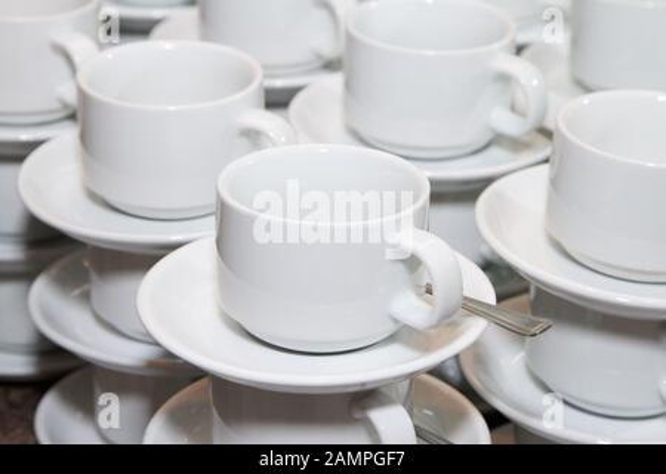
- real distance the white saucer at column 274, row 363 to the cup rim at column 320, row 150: 0.098 m
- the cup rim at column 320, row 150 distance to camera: 0.816 m
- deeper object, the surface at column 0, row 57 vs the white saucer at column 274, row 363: the surface at column 0, row 57
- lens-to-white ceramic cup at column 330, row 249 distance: 0.752 m
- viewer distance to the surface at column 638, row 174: 0.812 m
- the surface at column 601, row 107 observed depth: 0.884 m
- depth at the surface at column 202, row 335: 0.792 m
